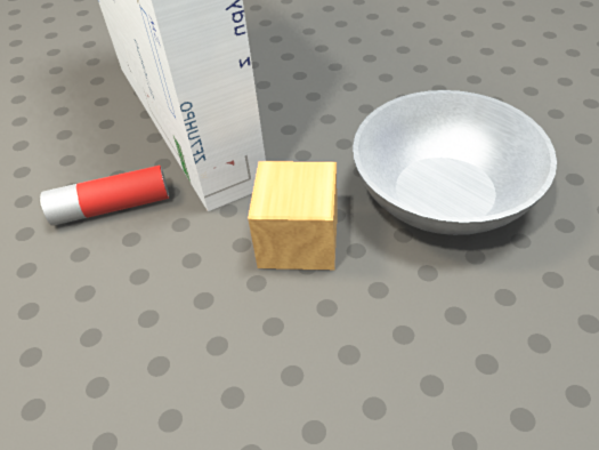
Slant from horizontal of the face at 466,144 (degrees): 41
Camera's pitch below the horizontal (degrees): 48
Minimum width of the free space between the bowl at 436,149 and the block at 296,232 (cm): 1.2
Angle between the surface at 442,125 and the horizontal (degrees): 53
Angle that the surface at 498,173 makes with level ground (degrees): 35
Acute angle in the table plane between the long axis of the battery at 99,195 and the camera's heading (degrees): 78
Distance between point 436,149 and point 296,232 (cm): 12.7
